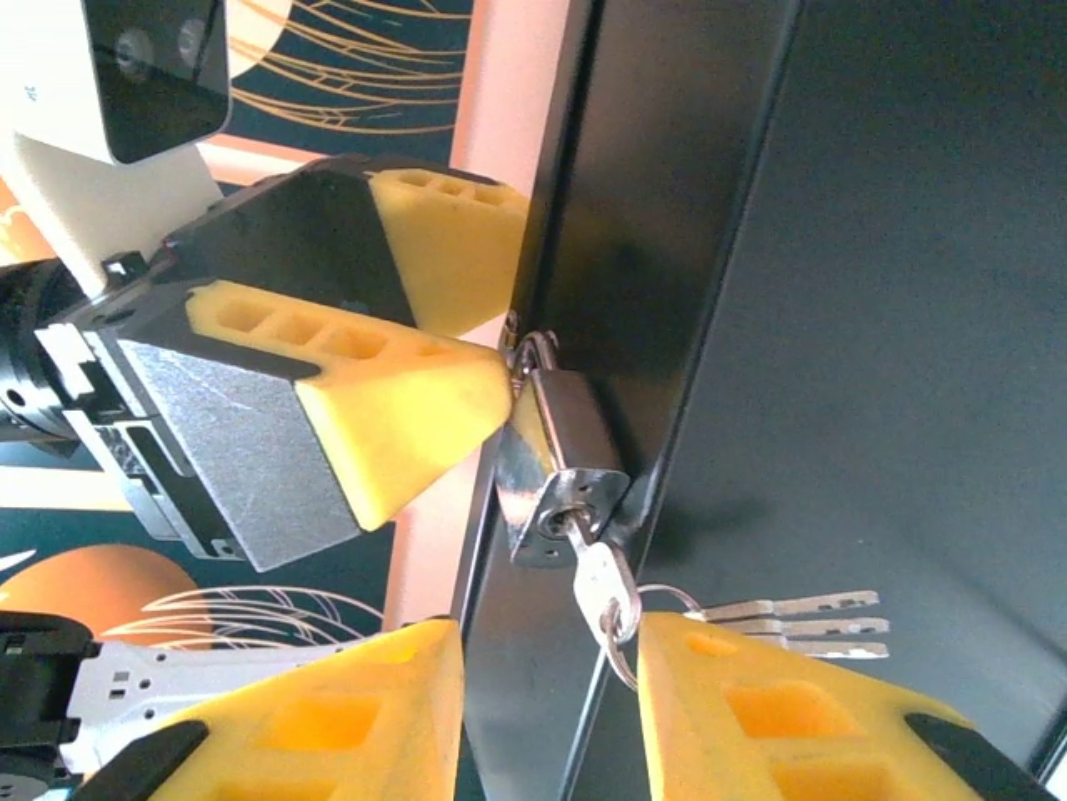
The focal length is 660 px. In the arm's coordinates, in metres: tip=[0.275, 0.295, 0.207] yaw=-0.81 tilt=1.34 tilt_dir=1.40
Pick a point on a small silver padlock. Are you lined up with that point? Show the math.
Small silver padlock: pixel (557, 459)
Where the gripper would land if it went straight down: (618, 651)
Offset right in the image ≈ -0.005 m
Offset up in the image ≈ 0.031 m
Image right, in the arm's axes = (cos(yaw), sin(yaw)) = (cos(-0.81), sin(-0.81)) = (0.689, -0.724)
Image up, in the arm's axes = (-sin(yaw), cos(yaw)) = (0.724, 0.689)
Move = offset right × image right + offset up × image up = -0.005 × (0.689, -0.724) + 0.031 × (0.724, 0.689) = (0.019, 0.025) m
Goal = tip + move = (0.275, 0.295) + (0.019, 0.025) = (0.294, 0.320) m
Distance to move = √(0.019² + 0.025²) = 0.031 m
Lined up (within 0.02 m)? 0.031 ≥ 0.02, so no
